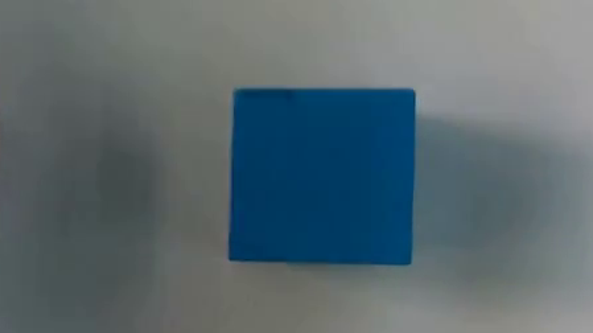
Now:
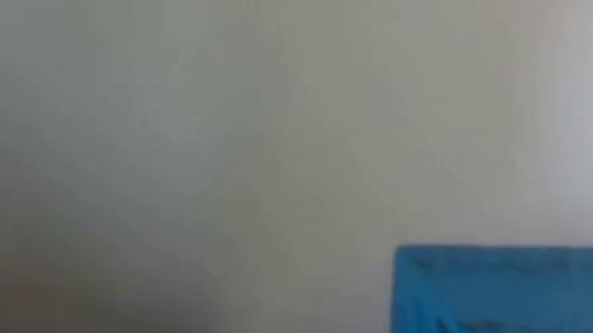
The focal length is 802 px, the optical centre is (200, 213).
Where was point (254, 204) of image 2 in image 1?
[170, 88]
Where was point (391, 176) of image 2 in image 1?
[236, 74]
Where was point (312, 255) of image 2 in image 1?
[198, 114]
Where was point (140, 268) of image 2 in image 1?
[114, 122]
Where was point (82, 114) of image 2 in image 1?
[88, 44]
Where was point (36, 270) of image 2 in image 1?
[61, 122]
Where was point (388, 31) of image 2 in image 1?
[233, 5]
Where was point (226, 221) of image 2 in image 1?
[156, 97]
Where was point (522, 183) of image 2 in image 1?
[297, 77]
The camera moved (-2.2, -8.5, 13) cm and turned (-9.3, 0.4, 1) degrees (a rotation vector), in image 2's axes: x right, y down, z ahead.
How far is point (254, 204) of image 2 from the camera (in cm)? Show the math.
Match in image 1: (170, 88)
Lens distortion: small
Without the rotation = (170, 88) rotated by (9.3, -0.4, -1) degrees = (160, -49)
Parallax in y = -49 − 204 = -253 px
Pixels from centre = -49 − 213 = -262 px
Depth = (focal length × move down − pixels from centre × move ahead) ÷ parallax = (802 × (-8.5) − (-262) × 13) ÷ (-253) = (-6817 − (-3406)) ÷ (-253) = -3411 ÷ (-253) = 13.5 cm
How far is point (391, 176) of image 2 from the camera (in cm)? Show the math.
Match in image 1: (236, 74)
Lens distortion: small
Without the rotation = (236, 74) rotated by (9.3, -0.4, -1) degrees = (228, -66)
Parallax in y = -66 − 176 = -242 px
Pixels from centre = -66 − 213 = -279 px
Depth = (focal length × move down − pixels from centre × move ahead) ÷ parallax = (802 × (-8.5) − (-279) × 13) ÷ (-242) = (-6817 − (-3627)) ÷ (-242) = -3190 ÷ (-242) = 13.2 cm
